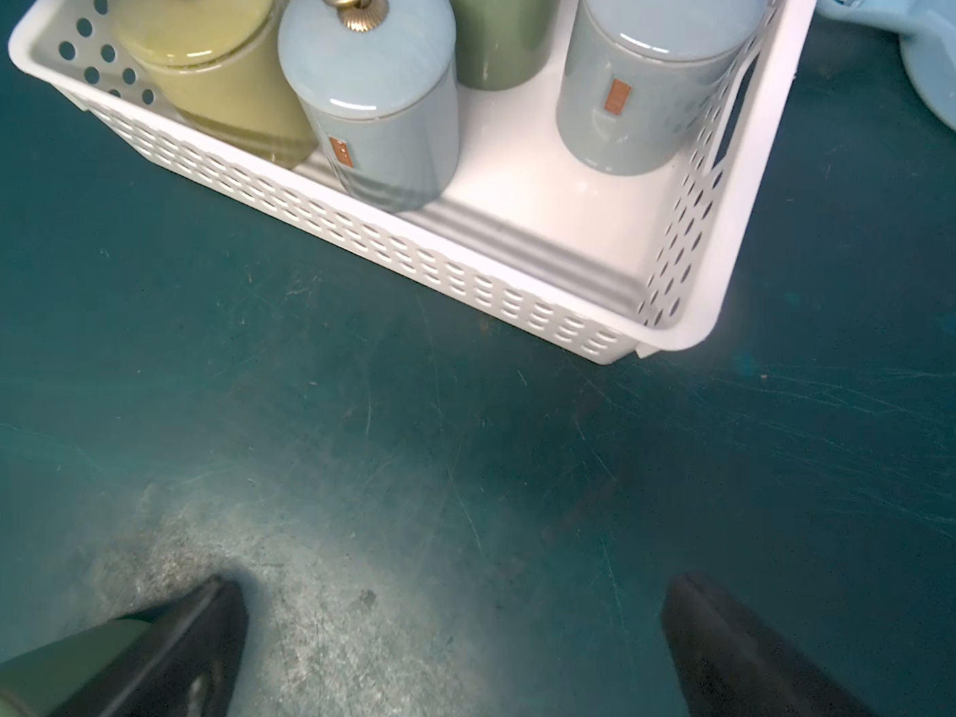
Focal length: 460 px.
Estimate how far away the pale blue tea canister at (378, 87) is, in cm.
21.0
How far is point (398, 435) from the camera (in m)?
0.25
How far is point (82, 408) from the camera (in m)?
0.26
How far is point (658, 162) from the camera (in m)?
0.28
